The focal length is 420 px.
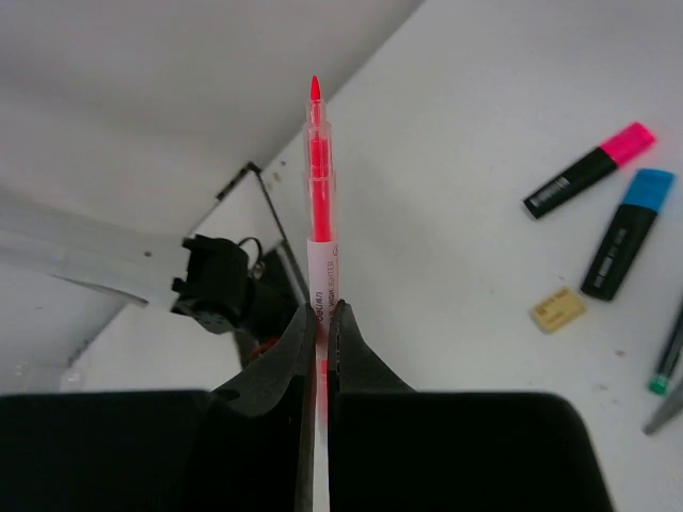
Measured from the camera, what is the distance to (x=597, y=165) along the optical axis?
34.0 centimetres

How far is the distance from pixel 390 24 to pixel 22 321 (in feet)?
2.754

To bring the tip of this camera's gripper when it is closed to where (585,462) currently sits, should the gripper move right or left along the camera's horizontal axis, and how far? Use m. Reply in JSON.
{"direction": "right", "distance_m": 0.023}

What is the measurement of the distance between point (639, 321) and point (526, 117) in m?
0.225

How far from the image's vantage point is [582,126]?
1.235 feet

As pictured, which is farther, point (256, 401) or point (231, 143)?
point (231, 143)

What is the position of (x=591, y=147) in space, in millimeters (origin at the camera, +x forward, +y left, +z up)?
(363, -216, 97)

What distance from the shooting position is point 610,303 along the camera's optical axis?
1.005 ft

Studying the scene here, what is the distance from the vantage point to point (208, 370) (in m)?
0.578

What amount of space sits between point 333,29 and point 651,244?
523 mm

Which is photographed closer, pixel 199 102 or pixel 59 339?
pixel 199 102

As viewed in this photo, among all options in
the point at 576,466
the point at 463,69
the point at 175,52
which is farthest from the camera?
the point at 175,52

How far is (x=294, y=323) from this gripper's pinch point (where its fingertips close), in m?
0.029

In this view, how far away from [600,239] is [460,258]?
0.384 feet

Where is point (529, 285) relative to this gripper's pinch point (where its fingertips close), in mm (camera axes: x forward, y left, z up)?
(200, -160, -3)

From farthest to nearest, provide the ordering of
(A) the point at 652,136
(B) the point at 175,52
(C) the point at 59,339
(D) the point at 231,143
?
(C) the point at 59,339 → (D) the point at 231,143 → (B) the point at 175,52 → (A) the point at 652,136

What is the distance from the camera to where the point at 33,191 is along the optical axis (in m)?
0.635

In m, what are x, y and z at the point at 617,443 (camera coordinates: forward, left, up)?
(0.272, -0.178, -0.120)

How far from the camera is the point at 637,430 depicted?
268 millimetres

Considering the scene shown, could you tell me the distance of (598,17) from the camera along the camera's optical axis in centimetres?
41.3

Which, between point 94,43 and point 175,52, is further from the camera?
point 175,52

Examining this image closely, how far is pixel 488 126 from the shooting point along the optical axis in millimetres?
443

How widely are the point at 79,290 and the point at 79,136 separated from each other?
31.7cm

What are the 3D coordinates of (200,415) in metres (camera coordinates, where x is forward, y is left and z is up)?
(0.033, 0.011, -0.012)

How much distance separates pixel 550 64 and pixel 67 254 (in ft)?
1.622

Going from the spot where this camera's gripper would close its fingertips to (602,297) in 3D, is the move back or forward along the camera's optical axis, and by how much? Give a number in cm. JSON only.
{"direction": "forward", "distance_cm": 15.5}

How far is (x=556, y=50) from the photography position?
0.428 meters
